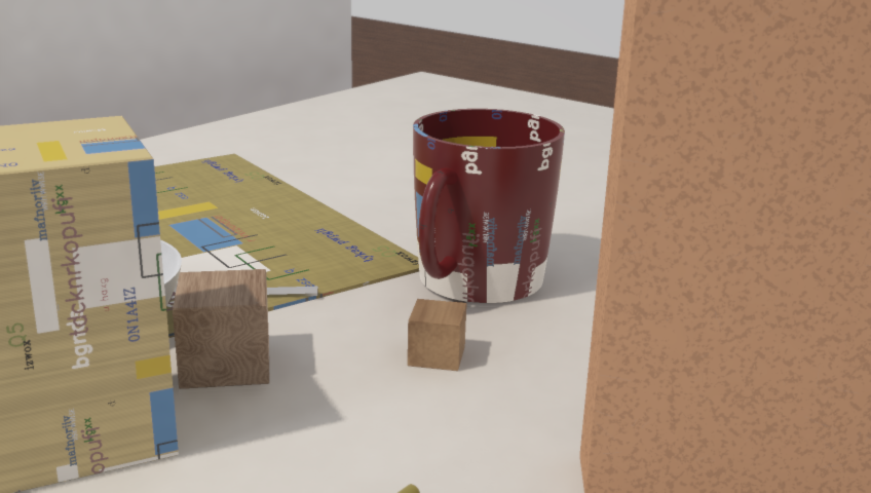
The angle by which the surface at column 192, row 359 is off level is 90°.
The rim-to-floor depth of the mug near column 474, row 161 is 4.1 inches.
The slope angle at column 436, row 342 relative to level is 90°.
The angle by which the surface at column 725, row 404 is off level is 90°.
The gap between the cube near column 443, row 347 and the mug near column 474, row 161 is 1.2 inches.
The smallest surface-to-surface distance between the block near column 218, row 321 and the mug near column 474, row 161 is 3.7 inches.
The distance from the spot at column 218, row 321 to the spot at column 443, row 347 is 4.9 inches.
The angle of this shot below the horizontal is 22°.
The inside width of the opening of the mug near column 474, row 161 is 3.6 inches.
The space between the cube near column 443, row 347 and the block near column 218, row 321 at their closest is 3.1 inches.
